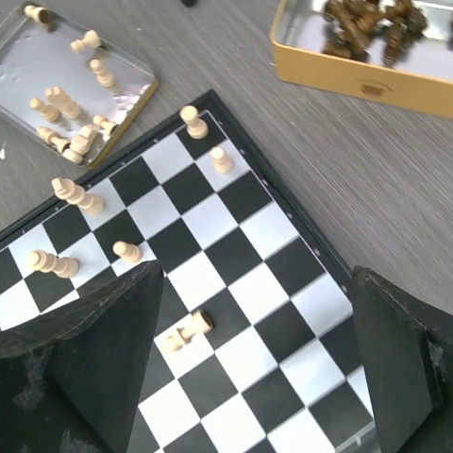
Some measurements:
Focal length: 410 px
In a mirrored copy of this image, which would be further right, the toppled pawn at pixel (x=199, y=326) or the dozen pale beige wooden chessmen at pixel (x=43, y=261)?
The dozen pale beige wooden chessmen.
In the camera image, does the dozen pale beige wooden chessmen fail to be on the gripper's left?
No.
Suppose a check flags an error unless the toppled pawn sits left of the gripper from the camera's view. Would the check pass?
Yes.
